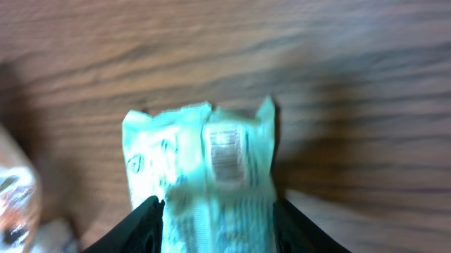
Please say whether the packet at (199, 148) lies to the right of the robot's hand.
No.
Still short of the packet at (199, 148) after the jaws advance 50 mm straight ahead?
No.
wrist view, fingers at the packet at (199, 148), up or down?
up
